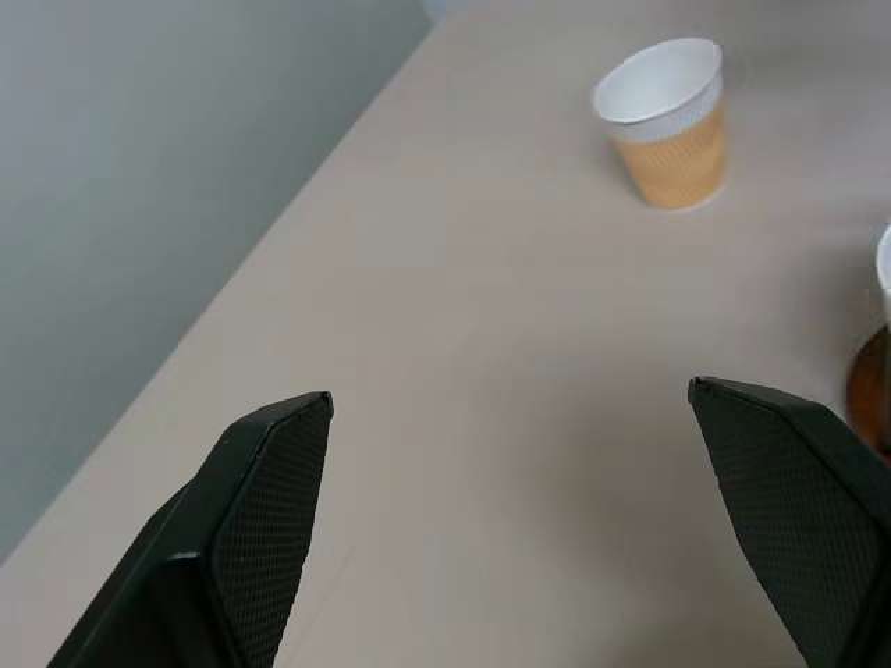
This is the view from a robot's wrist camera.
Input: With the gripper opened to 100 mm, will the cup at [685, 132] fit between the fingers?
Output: yes
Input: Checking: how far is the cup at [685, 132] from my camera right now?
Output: The camera is 31.1 cm from the cup at [685, 132].
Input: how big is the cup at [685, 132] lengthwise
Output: About 9.7 cm, I think.
